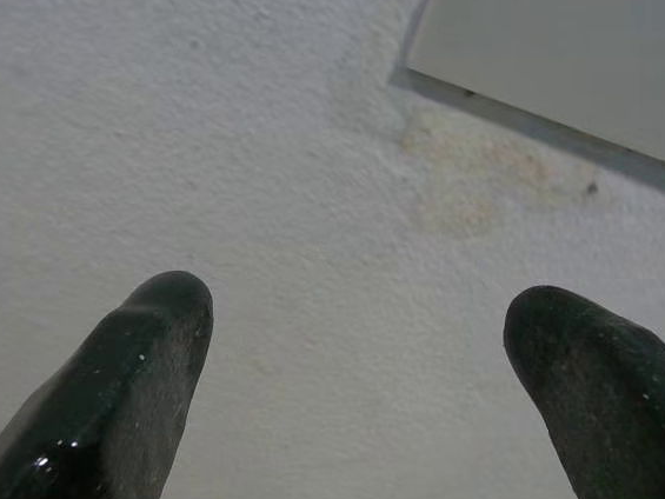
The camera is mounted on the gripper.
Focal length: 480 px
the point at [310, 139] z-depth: 17.6 cm
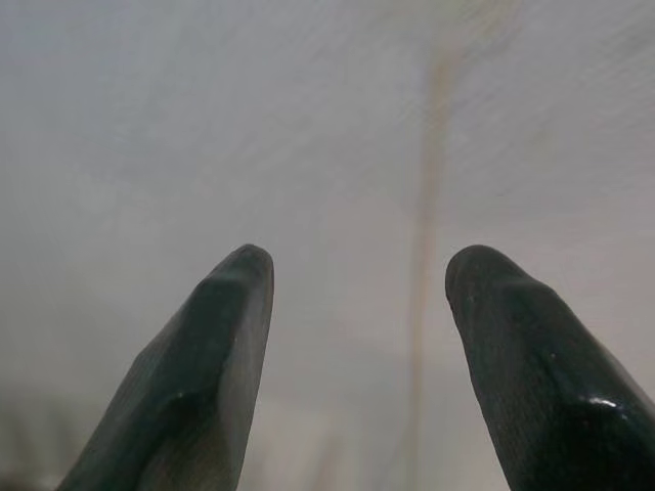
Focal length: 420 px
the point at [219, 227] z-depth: 23.5 cm
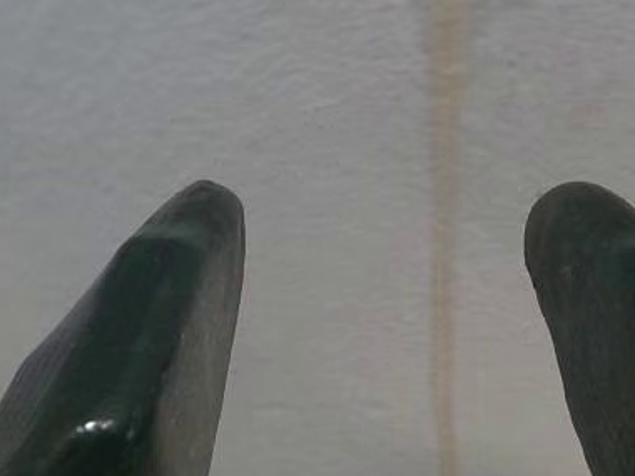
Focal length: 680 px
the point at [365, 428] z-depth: 28.3 cm
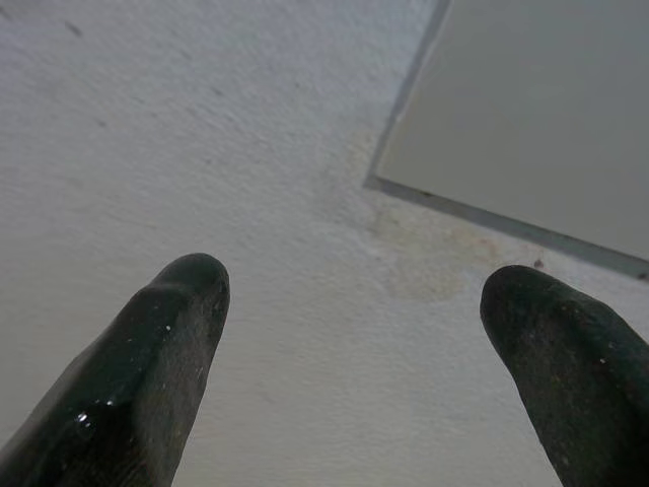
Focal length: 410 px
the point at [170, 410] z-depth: 6.7 cm
